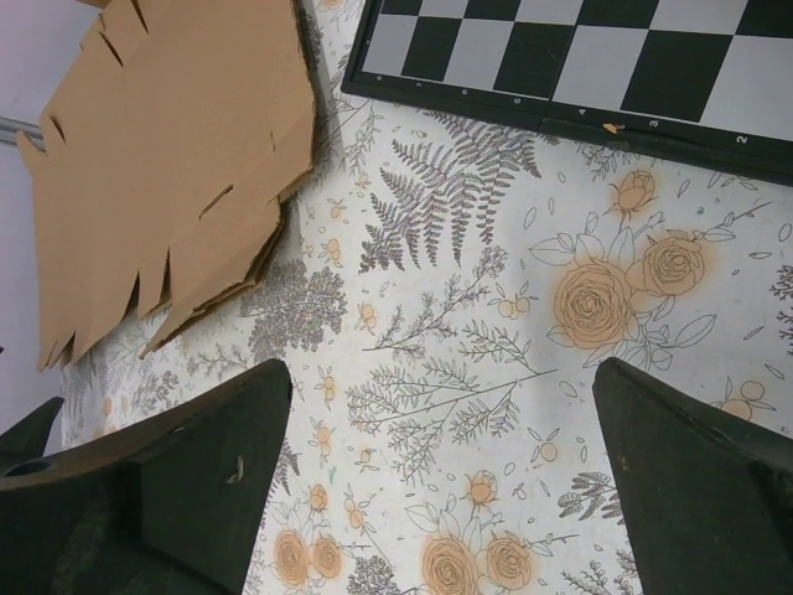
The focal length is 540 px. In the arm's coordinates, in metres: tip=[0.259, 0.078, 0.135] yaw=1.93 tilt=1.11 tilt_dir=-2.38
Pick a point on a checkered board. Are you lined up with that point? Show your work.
Checkered board: at (792, 92)
Spot straight below the gripper: (618, 363)
Gap right in the image: about 0.077 m
Gap up in the image: about 0.100 m
Image right, in the arm's axes = (cos(yaw), sin(yaw)) = (cos(1.93), sin(1.93)) = (-0.352, 0.936)
Image up, in the arm's axes = (-sin(yaw), cos(yaw)) = (-0.936, -0.352)
Move = gap right * image right + gap up * image up = 0.077 * (-0.352, 0.936) + 0.100 * (-0.936, -0.352) = (-0.121, 0.037) m
New position = tip + move = (0.259, 0.078) + (-0.121, 0.037) = (0.138, 0.115) m
Distance to move = sqrt((-0.121)^2 + 0.037^2) = 0.127 m
Lined up (within 0.02 m)? 0.127 >= 0.02, so no
